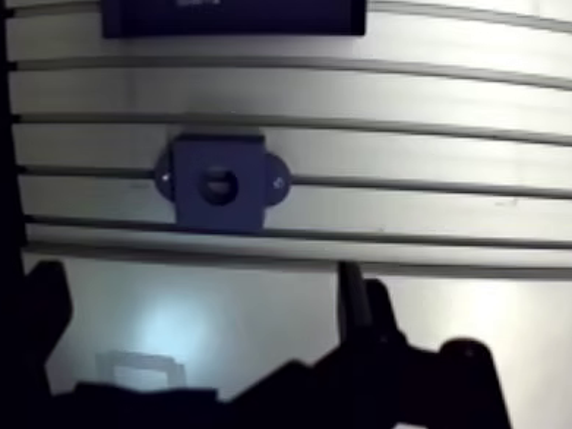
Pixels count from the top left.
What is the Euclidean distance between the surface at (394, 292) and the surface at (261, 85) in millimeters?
217 mm

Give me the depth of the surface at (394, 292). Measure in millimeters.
500 mm

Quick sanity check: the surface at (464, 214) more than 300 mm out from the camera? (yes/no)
Yes

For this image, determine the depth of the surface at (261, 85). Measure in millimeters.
456 mm

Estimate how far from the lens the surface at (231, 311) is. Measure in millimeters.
522 mm

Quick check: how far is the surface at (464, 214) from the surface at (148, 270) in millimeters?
293 mm

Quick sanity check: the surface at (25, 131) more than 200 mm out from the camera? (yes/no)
Yes

